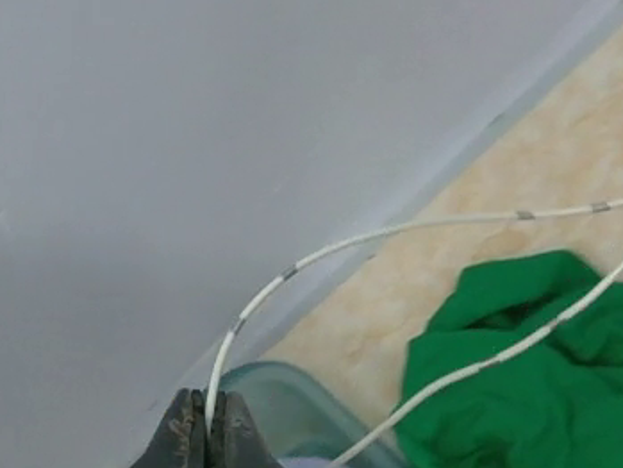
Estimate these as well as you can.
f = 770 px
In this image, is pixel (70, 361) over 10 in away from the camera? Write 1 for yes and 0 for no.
1
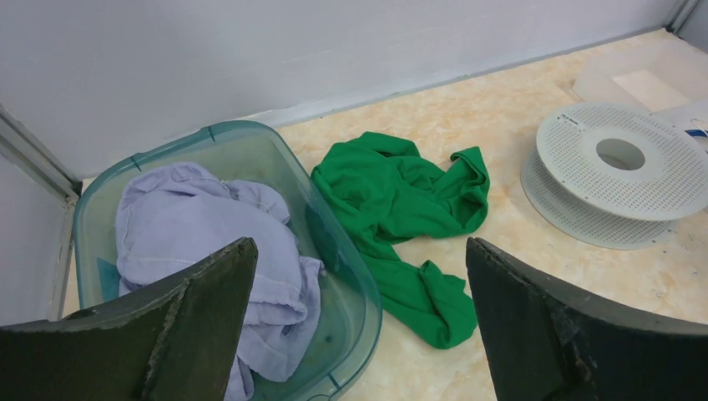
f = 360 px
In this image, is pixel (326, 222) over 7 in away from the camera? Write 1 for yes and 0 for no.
1
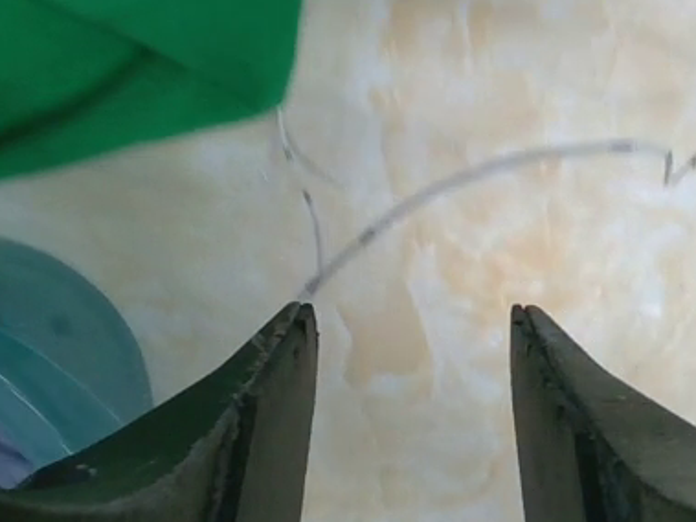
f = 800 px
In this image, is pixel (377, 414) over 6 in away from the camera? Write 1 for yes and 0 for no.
1
